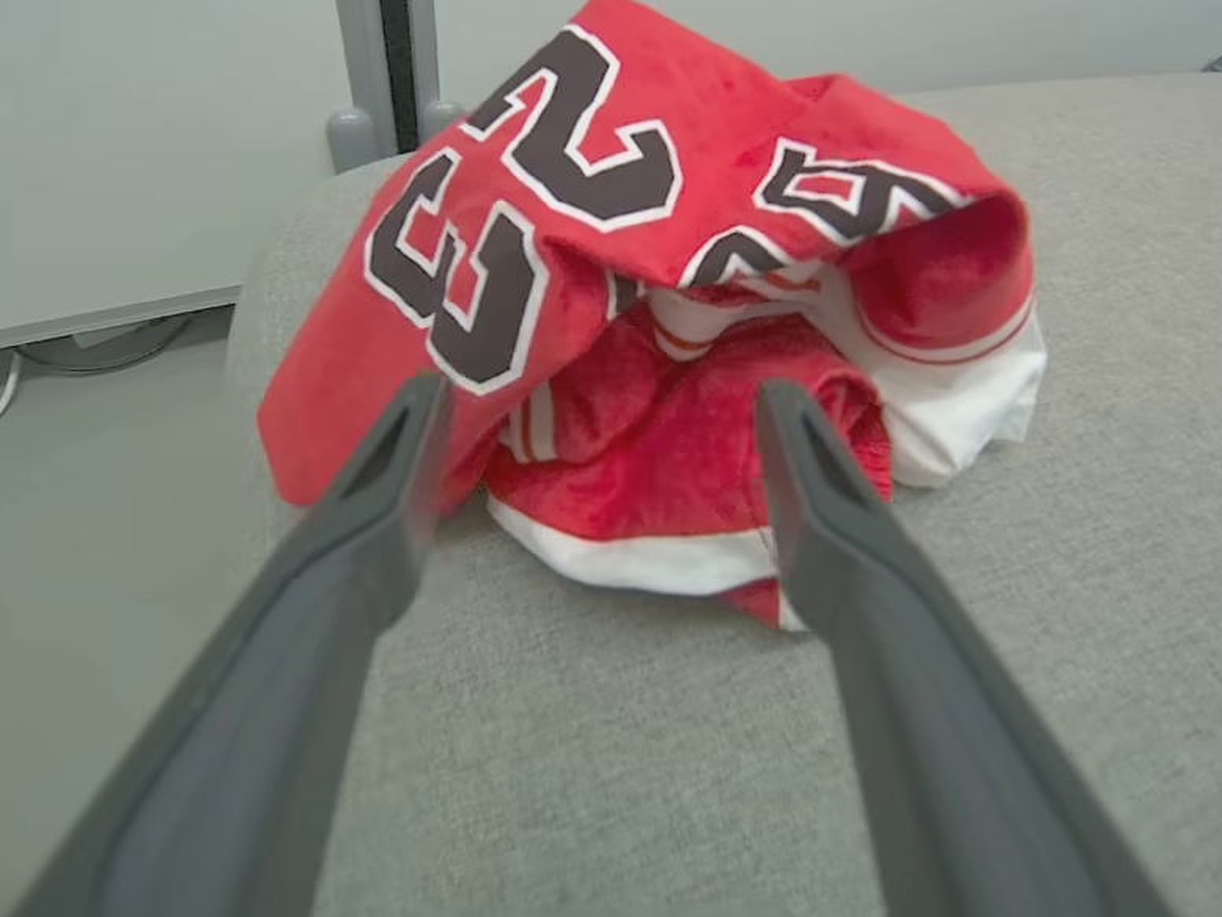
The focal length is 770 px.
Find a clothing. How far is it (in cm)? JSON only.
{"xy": [683, 228], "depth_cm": 16.2}
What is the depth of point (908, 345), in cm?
18.9
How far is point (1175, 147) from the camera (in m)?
0.423
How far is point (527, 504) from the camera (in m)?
0.208
